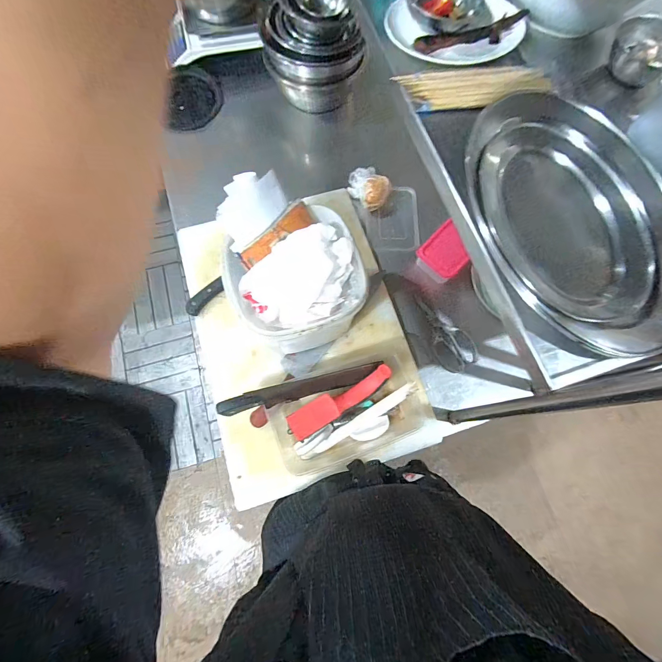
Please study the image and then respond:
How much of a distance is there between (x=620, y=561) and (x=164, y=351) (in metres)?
1.987

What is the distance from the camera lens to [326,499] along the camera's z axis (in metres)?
0.511

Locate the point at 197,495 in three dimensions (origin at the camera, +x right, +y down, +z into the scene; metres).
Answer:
(-0.526, 0.648, 1.366)

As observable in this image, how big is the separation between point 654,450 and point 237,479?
185.7 centimetres

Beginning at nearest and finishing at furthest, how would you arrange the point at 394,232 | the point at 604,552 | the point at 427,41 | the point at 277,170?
1. the point at 427,41
2. the point at 394,232
3. the point at 277,170
4. the point at 604,552

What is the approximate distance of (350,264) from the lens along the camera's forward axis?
1.944ft

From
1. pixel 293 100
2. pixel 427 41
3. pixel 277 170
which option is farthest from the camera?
pixel 277 170

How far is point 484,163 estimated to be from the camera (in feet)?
1.491

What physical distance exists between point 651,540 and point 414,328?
148.9 centimetres

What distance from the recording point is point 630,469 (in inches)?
60.43

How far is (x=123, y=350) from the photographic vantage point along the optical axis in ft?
4.769

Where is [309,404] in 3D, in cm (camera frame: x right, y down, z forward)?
(-3.6, 12.6, 59.2)

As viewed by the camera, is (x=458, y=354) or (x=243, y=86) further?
(x=243, y=86)

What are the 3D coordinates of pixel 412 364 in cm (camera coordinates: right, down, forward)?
(16.2, 6.7, 69.2)

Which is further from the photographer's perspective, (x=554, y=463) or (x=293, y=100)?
(x=554, y=463)

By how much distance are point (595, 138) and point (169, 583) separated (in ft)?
5.483

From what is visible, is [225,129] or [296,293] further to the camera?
[225,129]

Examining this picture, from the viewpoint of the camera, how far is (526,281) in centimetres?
40.8

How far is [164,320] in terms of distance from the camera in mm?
1545

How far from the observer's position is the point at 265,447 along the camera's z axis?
0.652m

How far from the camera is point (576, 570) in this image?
1.292m

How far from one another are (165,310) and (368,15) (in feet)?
4.343

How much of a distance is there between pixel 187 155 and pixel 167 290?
2.330 ft
